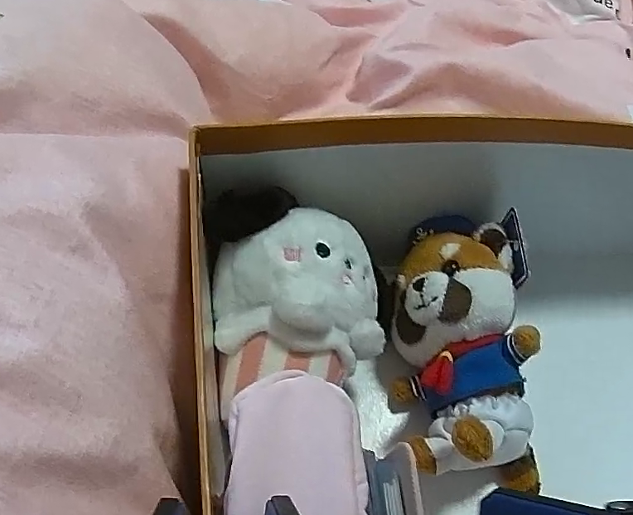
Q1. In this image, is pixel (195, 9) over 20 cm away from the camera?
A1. yes

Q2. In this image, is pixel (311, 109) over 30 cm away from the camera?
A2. yes

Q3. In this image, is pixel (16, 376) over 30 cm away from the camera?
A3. no

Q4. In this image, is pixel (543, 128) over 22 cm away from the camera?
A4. yes

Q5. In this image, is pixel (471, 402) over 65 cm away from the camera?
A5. no

